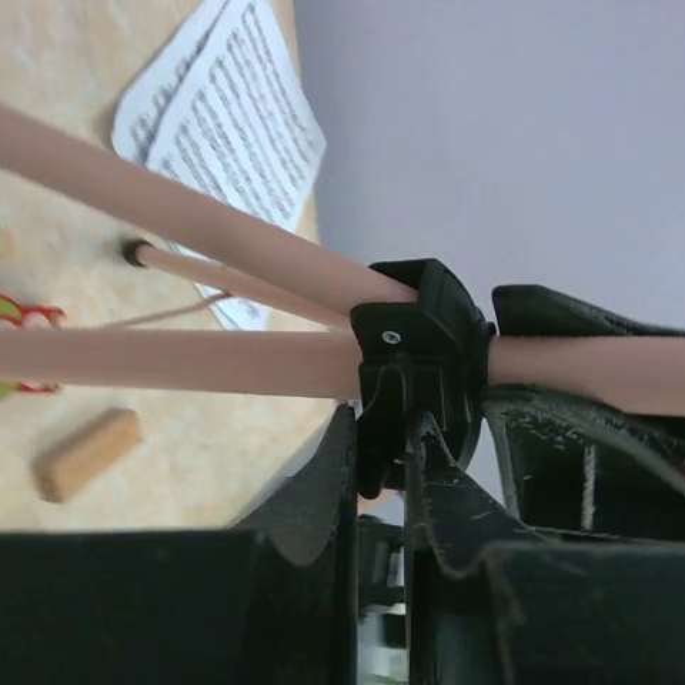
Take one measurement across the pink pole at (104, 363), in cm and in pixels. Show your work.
Real size ≈ 1.8 cm
Edge pixels: (104, 385), (105, 328)
Size in pixels = √((105 - 104)² + (385 - 328)²) = 57 px
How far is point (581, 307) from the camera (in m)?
0.154
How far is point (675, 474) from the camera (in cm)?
15.7
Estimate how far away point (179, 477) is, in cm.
48.3
